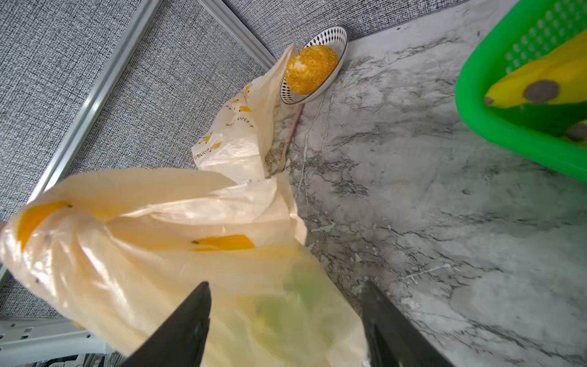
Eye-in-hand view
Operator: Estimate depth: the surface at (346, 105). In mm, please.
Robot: Maybe 426 millimetres.
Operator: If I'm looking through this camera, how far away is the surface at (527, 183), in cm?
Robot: About 20.0 centimetres.
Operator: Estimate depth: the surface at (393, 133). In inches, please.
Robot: Estimated at 12.8 inches.
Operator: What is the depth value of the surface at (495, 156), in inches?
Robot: Roughly 8.9 inches.
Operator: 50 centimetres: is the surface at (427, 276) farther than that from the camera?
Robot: no
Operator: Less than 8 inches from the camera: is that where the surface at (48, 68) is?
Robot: no
